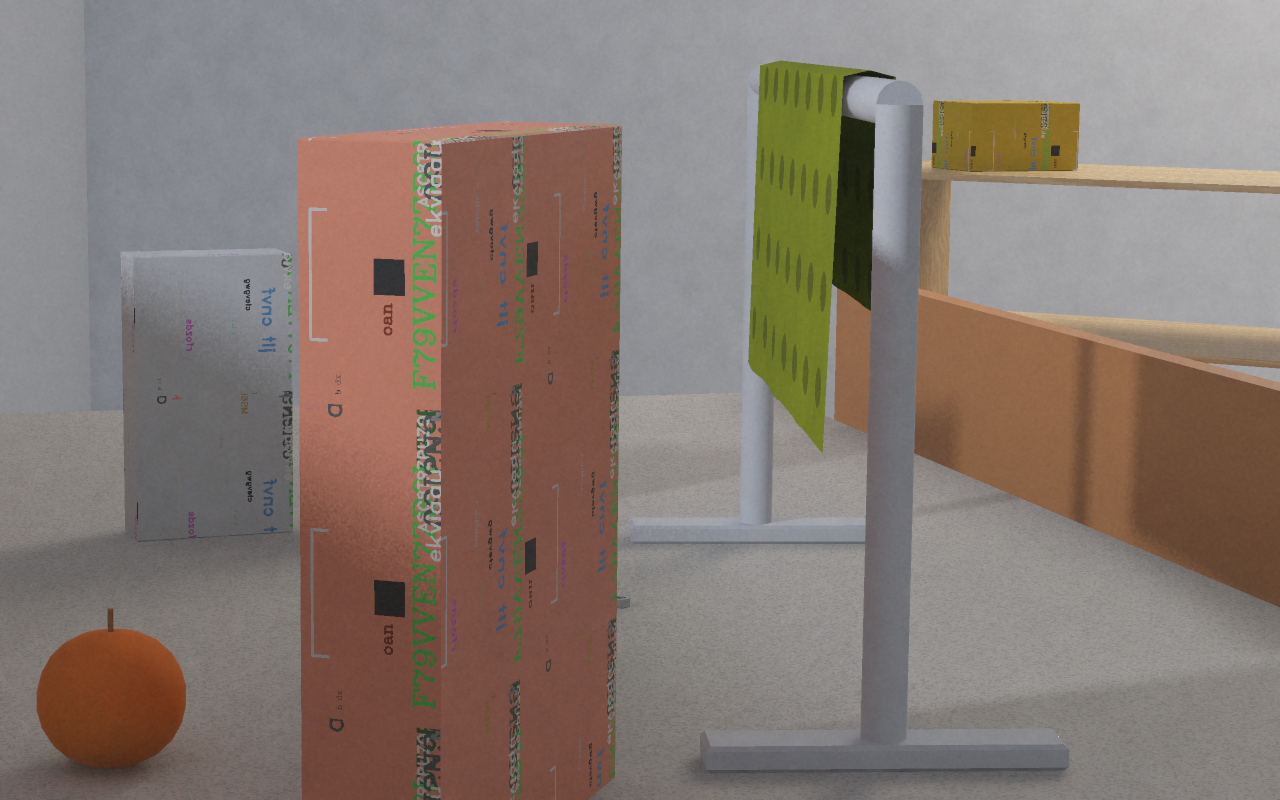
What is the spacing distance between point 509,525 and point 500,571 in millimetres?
18

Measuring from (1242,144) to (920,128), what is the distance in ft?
10.604

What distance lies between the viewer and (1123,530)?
71.76 inches

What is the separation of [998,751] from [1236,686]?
0.694 ft

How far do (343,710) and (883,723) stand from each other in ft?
0.961

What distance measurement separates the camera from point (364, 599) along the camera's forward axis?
941 millimetres

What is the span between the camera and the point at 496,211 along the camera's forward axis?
37.86 inches

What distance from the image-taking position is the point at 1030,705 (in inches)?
49.73

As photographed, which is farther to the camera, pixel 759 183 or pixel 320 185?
pixel 759 183

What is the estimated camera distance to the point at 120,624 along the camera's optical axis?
1410 millimetres

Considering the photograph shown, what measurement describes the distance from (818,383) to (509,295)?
301 millimetres

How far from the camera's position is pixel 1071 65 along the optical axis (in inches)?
170.84

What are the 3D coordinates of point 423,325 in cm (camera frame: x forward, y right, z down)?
(92.0, -7.6, -2.6)

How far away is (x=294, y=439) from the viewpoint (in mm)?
2044

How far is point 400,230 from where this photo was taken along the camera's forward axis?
918 mm

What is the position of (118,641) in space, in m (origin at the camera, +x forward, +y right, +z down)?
(1.126, -0.224, 0.104)

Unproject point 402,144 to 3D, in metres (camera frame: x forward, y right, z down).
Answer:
(0.913, -0.083, -0.089)

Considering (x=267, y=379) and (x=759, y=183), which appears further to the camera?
(x=267, y=379)

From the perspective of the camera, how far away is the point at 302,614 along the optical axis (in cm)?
94.9

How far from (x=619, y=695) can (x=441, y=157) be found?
1.421ft

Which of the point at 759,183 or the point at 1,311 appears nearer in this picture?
the point at 759,183

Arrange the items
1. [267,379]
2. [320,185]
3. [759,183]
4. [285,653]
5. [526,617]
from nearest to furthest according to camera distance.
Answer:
[320,185] → [526,617] → [285,653] → [759,183] → [267,379]

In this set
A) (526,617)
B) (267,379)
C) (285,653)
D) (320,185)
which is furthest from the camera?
(267,379)
